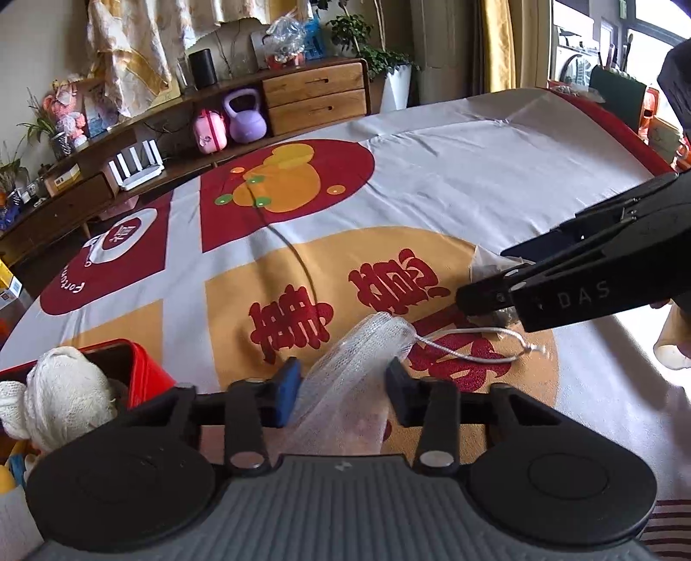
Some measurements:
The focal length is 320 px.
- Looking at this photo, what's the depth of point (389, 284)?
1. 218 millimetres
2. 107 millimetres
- 1. 218 millimetres
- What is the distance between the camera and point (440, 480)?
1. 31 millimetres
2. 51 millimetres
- 2. 51 millimetres
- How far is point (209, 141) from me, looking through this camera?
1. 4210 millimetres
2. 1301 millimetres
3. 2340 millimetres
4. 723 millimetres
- 2. 1301 millimetres
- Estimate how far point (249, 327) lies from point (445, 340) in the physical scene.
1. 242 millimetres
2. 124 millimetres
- 2. 124 millimetres
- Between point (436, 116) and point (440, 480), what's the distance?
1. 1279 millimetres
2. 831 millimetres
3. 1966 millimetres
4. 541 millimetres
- 4. 541 millimetres
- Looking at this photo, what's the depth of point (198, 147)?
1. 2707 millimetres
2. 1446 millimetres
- 2. 1446 millimetres
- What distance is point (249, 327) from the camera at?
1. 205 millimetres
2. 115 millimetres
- 1. 205 millimetres
